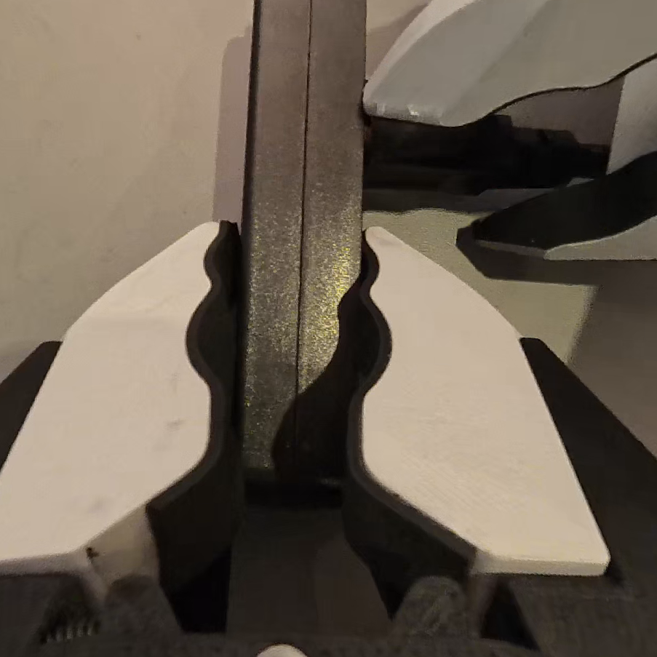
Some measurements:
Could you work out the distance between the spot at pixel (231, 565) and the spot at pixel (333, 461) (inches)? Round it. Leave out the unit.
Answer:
2
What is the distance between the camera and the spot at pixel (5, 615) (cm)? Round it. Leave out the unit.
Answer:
6
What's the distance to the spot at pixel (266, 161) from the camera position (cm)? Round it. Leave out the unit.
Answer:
11
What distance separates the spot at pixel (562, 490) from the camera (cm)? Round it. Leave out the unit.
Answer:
7
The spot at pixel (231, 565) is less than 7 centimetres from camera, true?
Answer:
No.
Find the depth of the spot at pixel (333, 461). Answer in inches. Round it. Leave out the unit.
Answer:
4
